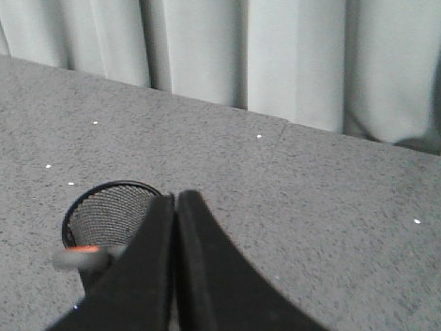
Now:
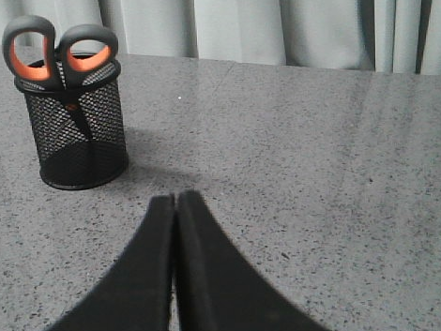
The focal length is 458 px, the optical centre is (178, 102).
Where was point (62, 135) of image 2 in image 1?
hidden
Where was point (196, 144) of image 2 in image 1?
hidden
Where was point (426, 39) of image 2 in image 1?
out of view
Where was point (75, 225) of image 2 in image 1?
out of view
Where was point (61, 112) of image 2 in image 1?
hidden
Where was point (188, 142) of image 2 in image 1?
hidden
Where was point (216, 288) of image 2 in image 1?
on the gripper
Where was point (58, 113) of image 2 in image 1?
hidden
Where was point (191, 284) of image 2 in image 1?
on the gripper
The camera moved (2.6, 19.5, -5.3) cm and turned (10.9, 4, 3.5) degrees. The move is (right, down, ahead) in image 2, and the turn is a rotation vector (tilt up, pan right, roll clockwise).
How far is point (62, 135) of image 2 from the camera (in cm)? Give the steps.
Match in image 1: hidden, so can't triangulate
Estimated depth ≈ 37.3 cm
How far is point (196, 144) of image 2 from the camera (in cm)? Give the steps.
Match in image 1: hidden, so can't triangulate
Estimated depth ≈ 45.9 cm
